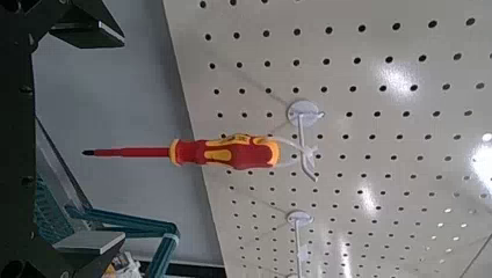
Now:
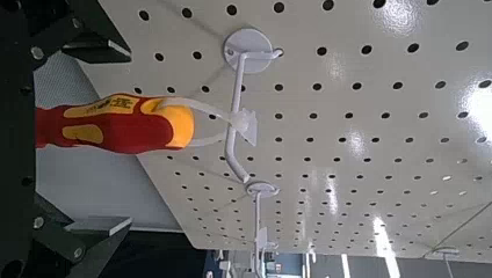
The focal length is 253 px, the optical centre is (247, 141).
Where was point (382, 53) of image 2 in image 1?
[387, 116]
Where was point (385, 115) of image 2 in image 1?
[393, 157]
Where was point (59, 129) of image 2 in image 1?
[203, 152]
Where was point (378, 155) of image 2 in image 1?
[391, 189]
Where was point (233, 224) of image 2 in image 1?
[270, 253]
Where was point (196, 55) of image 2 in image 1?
[269, 114]
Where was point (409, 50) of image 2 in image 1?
[403, 115]
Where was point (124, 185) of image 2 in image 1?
[179, 216]
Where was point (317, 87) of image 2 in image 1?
[345, 137]
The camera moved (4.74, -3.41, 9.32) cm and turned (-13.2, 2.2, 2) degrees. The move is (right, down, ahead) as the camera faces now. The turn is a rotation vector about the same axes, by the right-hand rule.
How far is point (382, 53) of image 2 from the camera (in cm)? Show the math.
Same point in image 1: (387, 116)
Lens distortion: small
Without the rotation = (387, 116) rotated by (13.2, -2.2, -2) degrees = (380, 51)
Parallax in x = 380 - 382 = -2 px, too small to triangulate
Depth ≈ 16.6 cm
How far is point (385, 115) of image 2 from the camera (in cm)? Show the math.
Same point in image 1: (393, 157)
Lens distortion: small
Without the rotation = (393, 157) rotated by (13.2, -2.2, -2) degrees = (382, 94)
Parallax in y = 94 - 115 = -21 px
Pixels from centre = 94 - 141 = -47 px
Depth = (focal length × move down - pixels from centre × move ahead) / parallax = (253 × (-3.41) - (-47) × 9.32) / (-21) = (-862.73 - (-438.04)) / (-21) = -424.69 / (-21) = 20.2 cm
